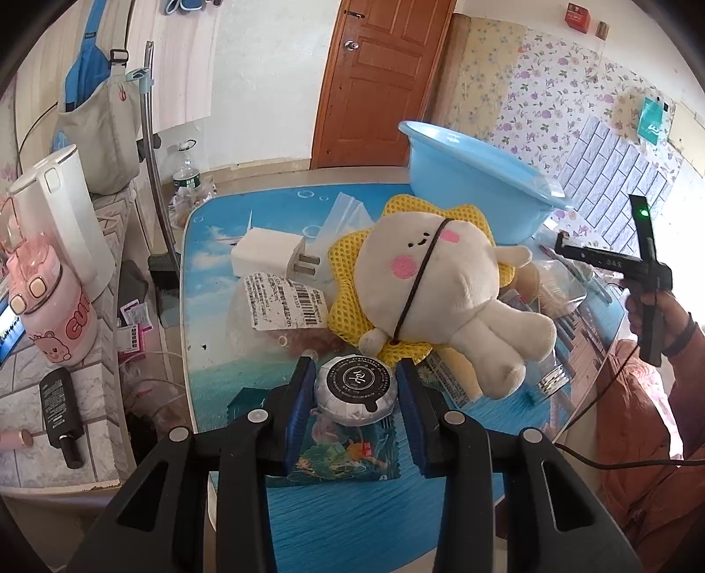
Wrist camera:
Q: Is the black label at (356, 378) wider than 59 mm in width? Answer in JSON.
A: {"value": false}
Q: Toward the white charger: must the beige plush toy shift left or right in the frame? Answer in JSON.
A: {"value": "left"}
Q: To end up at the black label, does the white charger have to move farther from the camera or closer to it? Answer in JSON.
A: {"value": "closer"}
